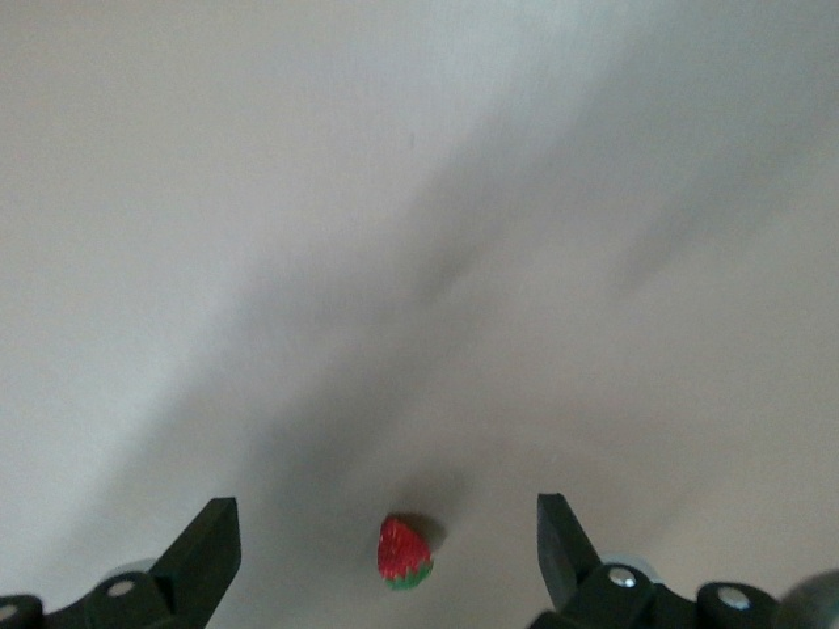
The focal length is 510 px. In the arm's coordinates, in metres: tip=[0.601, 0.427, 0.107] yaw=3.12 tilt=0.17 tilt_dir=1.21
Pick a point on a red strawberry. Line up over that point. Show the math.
Red strawberry: at (407, 562)
Spot straight below the gripper: (412, 369)
Offset right in the picture ≈ -0.004 m
Offset up in the picture ≈ -0.109 m
Picture right, in the arm's axes = (cos(yaw), sin(yaw)) = (cos(3.12), sin(3.12)) = (-1.000, 0.022)
Picture up, in the arm's axes = (-sin(yaw), cos(yaw)) = (-0.022, -1.000)
Move = offset right × picture right + offset up × picture up = -0.004 × (-1.000, 0.022) + (-0.109) × (-0.022, -1.000) = (0.006, 0.109) m
Goal = tip + move = (0.601, 0.427) + (0.006, 0.109) = (0.607, 0.536) m
Distance to move = √(0.006² + 0.109²) = 0.109 m
Lined up to begin with (within 0.02 m)? 0.109 ≥ 0.02, so no
